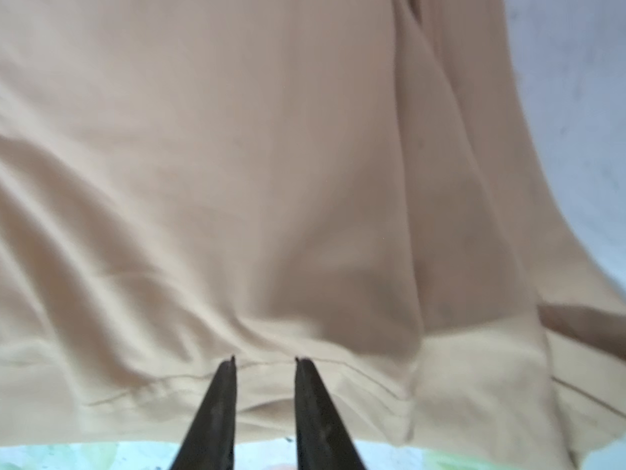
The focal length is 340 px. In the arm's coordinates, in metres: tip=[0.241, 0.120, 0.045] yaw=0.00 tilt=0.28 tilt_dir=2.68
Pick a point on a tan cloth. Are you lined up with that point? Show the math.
Tan cloth: at (165, 87)
Where the gripper would land: (274, 335)
Error right in the image ≈ -0.034 m
Error up in the image ≈ 0.071 m
Image right, in the arm's axes = (cos(yaw), sin(yaw)) = (cos(0.00), sin(0.00)) = (1.000, 0.000)
Image up, in the arm's axes = (-sin(yaw), cos(yaw)) = (0.000, 1.000)
Move = error right × image right + error up × image up = -0.034 × (1.000, 0.000) + 0.071 × (0.000, 1.000) = (-0.034, 0.071) m
Target = tip + move = (0.241, 0.120) + (-0.034, 0.071) = (0.207, 0.191) m
Length of the move = √((-0.034)² + 0.071²) = 0.079 m
Lined up (within 0.02 m)? 0.079 ≥ 0.02, so no
